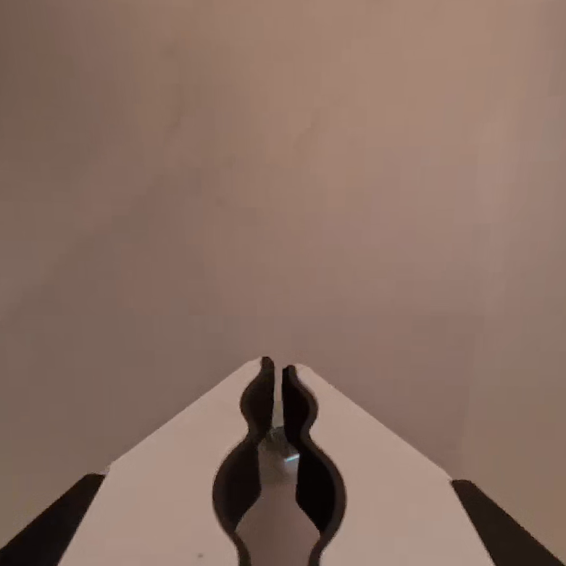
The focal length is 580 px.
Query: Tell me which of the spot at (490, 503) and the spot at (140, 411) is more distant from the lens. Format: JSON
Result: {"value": "spot at (140, 411)"}
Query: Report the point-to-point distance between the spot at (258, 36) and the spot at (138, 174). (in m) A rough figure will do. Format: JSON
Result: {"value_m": 0.05}
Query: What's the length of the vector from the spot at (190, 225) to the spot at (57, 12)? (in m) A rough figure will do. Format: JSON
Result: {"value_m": 0.07}
